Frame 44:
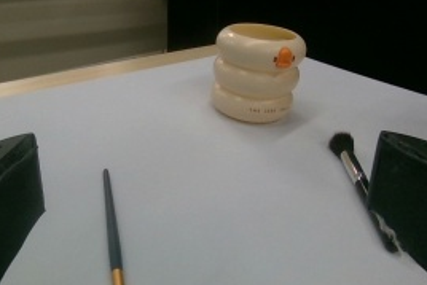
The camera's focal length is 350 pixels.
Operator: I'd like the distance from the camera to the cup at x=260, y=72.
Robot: 37.6 centimetres
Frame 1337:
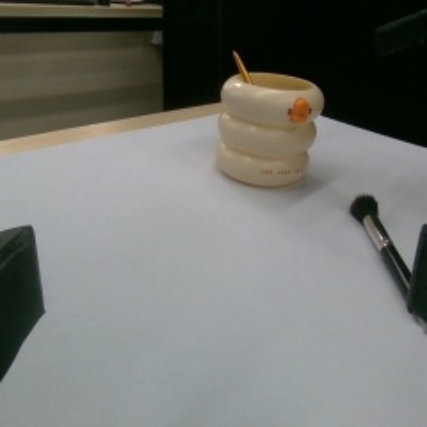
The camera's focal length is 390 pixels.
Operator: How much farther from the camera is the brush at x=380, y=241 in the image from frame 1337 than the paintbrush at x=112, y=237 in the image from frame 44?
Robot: 7.4 centimetres
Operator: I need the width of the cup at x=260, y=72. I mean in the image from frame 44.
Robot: 9.5 centimetres
